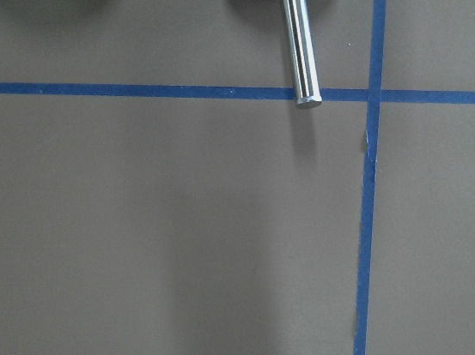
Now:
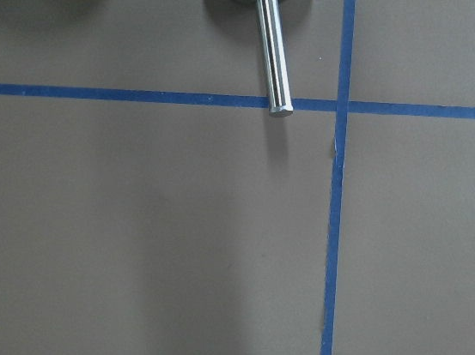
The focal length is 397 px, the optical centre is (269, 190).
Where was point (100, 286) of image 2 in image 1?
[123, 289]
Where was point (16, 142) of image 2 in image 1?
[35, 142]
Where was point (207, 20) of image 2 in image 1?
[227, 7]
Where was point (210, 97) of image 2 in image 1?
[232, 90]
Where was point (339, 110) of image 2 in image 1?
[371, 99]
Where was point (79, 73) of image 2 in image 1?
[96, 69]
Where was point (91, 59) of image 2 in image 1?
[108, 54]
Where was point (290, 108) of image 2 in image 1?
[319, 98]
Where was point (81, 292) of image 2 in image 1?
[103, 296]
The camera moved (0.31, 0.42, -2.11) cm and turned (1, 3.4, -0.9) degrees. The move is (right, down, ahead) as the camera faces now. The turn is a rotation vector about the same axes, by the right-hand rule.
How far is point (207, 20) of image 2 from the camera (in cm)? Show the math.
Match in image 1: (227, 7)
Lens distortion: small
With the camera's turn undone = (227, 7) rotated by (-1, -3.4, 0.9) degrees = (206, 13)
Shift in y = 13 − 20 = -7 px, too small to triangulate
Depth by eye ≈ 35.0 cm
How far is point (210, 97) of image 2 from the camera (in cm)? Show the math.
Match in image 1: (232, 90)
Lens distortion: small
With the camera's turn undone = (232, 90) rotated by (-1, -3.4, 0.9) degrees = (210, 96)
Shift in y = 96 − 97 = -1 px, too small to triangulate
Depth by eye ≈ 35.3 cm
